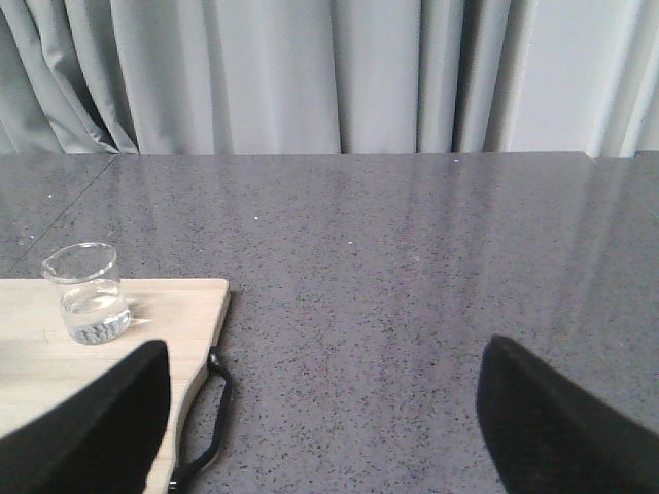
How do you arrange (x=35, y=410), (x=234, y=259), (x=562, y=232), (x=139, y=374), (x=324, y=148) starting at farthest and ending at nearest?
(x=324, y=148), (x=562, y=232), (x=234, y=259), (x=35, y=410), (x=139, y=374)

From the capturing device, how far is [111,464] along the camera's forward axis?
2.96 inches

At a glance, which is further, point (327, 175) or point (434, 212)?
point (327, 175)

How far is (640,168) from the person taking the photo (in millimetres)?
689

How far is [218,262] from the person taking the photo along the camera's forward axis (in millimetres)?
495

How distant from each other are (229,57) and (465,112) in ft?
1.110

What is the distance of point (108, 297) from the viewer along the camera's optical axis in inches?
14.23

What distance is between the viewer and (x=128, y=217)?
57.3 centimetres

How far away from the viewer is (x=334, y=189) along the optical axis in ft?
2.083

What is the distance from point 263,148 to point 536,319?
0.470 metres

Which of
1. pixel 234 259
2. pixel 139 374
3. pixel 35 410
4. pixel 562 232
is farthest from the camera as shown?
pixel 562 232

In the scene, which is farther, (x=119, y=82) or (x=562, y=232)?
(x=119, y=82)

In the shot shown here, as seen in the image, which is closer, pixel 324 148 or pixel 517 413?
pixel 517 413

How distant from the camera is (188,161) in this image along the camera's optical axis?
0.714 m

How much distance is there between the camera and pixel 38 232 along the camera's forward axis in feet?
1.793

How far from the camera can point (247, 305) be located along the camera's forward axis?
438 millimetres

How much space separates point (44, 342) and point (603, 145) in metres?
0.718

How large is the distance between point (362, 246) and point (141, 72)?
15.47 inches

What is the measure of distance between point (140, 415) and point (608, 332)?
1.349ft

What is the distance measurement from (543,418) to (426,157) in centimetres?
66.5

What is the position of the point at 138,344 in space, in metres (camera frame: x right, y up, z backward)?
(-0.143, -0.079, -0.371)

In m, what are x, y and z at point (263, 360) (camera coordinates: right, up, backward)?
(-0.053, -0.094, -0.381)

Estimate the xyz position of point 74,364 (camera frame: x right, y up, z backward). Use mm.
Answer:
(-181, -90, -355)
